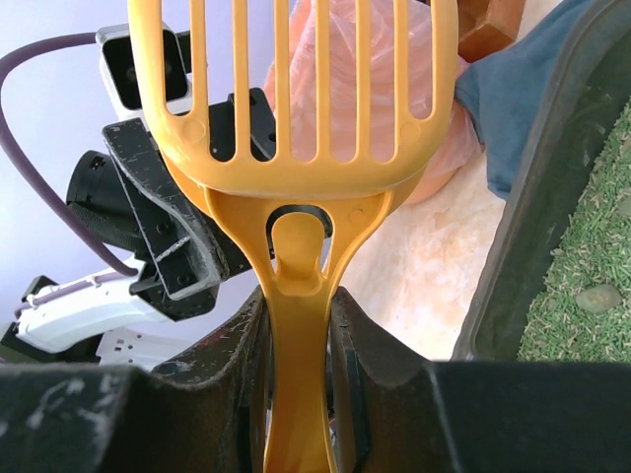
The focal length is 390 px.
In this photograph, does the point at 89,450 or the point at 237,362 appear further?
the point at 237,362

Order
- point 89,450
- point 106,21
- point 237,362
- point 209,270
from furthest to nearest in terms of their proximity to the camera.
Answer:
1. point 106,21
2. point 209,270
3. point 237,362
4. point 89,450

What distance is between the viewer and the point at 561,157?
0.952 ft

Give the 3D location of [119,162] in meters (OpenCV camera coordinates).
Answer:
(-0.098, -0.039, 0.191)

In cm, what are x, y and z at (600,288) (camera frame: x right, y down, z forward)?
(19.3, 3.3, 25.9)

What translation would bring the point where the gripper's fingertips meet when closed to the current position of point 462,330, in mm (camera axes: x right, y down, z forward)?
(116, 49, 144)

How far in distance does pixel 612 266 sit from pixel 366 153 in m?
0.243

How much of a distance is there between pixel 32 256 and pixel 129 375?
2.881ft

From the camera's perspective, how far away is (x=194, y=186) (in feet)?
0.382

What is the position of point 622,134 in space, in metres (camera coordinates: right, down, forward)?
(0.227, -0.078, 0.283)

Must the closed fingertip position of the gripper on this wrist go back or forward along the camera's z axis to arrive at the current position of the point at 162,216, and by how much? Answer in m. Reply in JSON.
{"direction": "forward", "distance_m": 0.060}

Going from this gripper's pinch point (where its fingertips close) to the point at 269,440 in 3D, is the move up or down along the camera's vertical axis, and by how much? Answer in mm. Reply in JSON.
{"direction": "down", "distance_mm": 44}

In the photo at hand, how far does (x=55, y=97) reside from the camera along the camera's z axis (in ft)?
2.228

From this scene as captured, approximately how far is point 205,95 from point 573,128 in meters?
0.294

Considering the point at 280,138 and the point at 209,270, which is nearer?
the point at 280,138

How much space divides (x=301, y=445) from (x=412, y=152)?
3.91 inches

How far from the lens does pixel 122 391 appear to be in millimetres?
33

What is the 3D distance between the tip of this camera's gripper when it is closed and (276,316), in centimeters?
2.7

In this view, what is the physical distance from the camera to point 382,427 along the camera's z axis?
5.4 centimetres

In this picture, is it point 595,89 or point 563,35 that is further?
point 563,35

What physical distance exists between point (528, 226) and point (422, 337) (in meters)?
0.218

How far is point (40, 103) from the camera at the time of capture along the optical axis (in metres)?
0.677

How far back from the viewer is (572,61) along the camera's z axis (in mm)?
250

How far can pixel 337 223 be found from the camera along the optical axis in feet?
0.401

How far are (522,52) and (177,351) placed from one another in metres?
0.532

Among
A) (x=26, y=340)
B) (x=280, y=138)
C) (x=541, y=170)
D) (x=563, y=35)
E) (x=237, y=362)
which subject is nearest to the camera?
(x=237, y=362)

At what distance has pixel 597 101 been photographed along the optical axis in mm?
289
